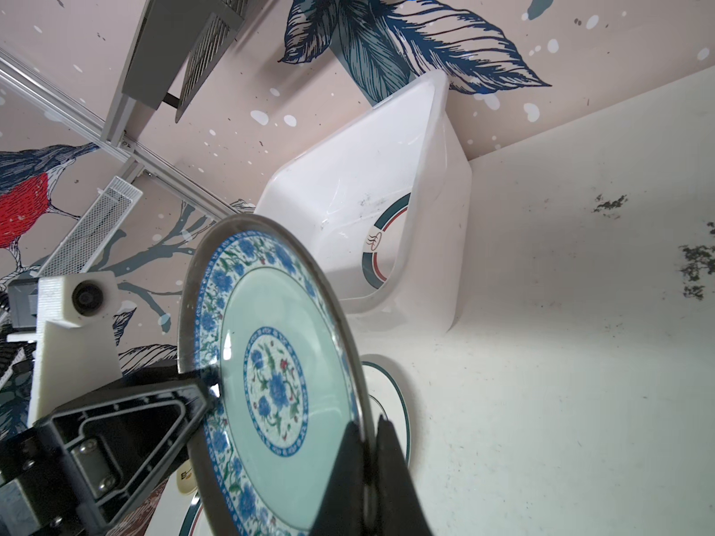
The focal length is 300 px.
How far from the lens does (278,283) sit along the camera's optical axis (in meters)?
0.133

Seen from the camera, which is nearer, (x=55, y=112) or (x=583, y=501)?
(x=583, y=501)

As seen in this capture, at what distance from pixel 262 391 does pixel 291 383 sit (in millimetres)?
26

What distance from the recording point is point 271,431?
143 millimetres

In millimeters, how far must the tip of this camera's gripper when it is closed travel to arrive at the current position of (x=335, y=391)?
21

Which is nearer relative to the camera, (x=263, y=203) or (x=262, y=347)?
(x=262, y=347)

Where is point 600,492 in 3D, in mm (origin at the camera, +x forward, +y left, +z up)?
(216, -179, -155)

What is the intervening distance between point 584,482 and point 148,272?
0.850 meters

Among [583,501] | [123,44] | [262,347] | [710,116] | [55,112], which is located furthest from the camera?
[55,112]

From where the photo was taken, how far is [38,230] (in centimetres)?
61.4

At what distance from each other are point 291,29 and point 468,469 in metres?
0.544

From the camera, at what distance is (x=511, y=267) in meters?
0.343

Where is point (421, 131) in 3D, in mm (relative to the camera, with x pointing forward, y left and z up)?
(435, -95, 188)

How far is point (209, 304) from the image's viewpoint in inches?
6.69

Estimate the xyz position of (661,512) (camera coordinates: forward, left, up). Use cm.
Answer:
(19.3, -20.2, -15.2)

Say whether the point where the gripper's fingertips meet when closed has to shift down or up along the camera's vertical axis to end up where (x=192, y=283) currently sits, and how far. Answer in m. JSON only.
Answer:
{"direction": "up", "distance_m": 0.041}

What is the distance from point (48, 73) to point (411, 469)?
900 millimetres

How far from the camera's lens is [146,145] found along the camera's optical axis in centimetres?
72.6

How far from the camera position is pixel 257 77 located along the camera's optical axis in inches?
19.50

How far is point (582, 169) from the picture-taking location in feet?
1.107

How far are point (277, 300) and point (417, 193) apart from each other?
19.6 cm

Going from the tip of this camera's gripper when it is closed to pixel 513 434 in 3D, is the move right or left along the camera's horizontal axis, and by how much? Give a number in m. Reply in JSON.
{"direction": "right", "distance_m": 0.139}

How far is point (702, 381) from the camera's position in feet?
0.671

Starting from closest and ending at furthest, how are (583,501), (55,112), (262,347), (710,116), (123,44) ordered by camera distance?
(262,347), (583,501), (710,116), (123,44), (55,112)

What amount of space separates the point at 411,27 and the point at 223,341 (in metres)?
0.404

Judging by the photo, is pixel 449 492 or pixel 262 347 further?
pixel 449 492

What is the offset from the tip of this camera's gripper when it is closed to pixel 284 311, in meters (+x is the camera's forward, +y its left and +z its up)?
(0.037, 0.034, 0.032)
